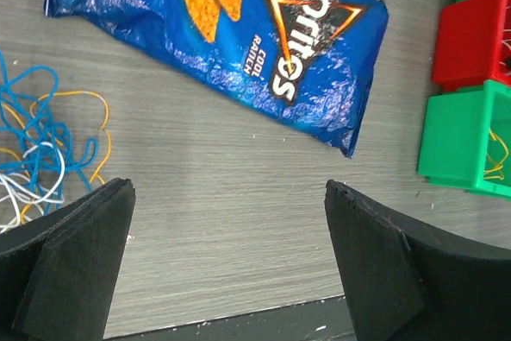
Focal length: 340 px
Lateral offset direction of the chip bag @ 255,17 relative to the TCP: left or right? right
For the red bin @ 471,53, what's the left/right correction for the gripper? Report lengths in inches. right: 11.0 in
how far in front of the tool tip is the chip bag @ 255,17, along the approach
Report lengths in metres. 0.200 m
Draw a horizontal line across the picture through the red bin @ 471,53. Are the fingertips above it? no
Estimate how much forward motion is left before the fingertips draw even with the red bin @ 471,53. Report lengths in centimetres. 25.0 cm
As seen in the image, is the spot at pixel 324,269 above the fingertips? no
